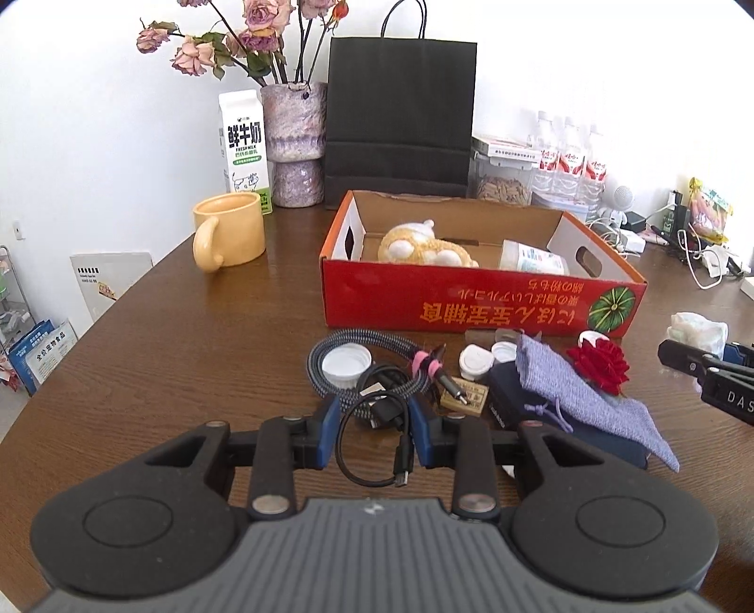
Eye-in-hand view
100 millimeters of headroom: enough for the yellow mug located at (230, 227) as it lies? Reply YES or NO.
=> YES.
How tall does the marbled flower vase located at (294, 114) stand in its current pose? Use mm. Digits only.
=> 222
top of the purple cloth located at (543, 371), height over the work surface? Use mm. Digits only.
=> 65
